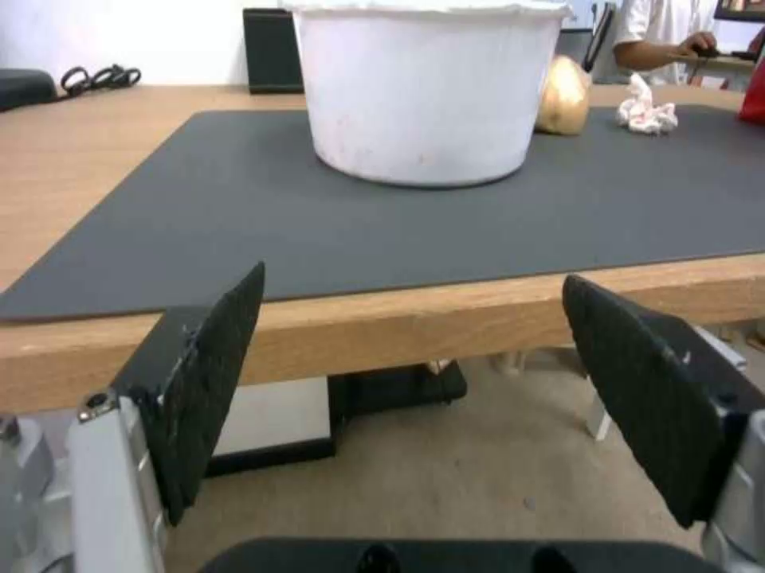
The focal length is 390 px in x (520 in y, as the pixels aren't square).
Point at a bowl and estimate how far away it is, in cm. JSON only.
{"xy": [427, 86], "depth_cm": 25.6}
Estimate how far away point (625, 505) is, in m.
1.024
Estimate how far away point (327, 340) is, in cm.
17.1
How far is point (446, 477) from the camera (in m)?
1.093
